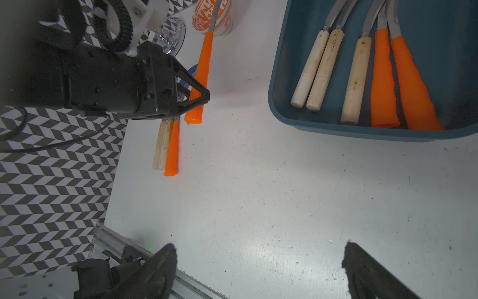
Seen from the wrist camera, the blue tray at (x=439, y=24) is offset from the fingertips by 256 mm to the right.
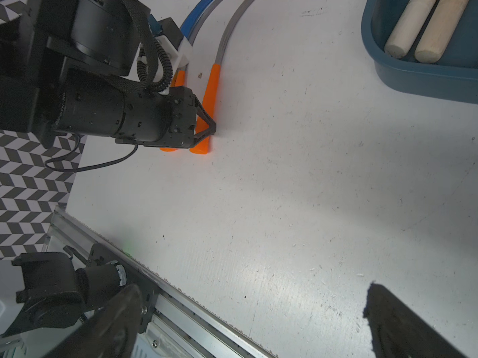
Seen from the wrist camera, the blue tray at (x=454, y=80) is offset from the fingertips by 159 mm to the right.
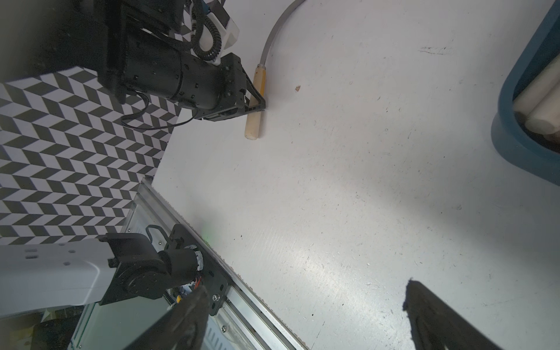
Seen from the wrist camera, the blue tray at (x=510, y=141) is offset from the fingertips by 182 mm to the right.
